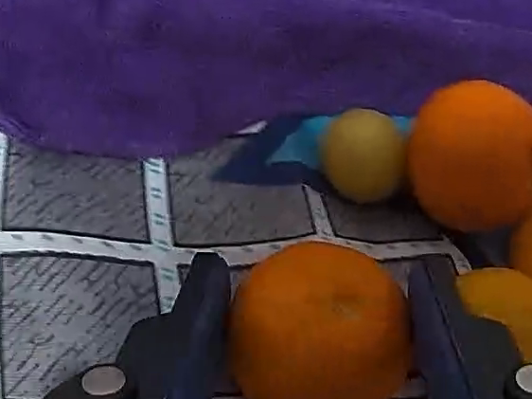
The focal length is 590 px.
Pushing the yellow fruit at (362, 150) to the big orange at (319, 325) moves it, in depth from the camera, closer
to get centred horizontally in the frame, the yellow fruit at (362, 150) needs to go left.
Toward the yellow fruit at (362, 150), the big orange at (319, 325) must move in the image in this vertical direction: up.
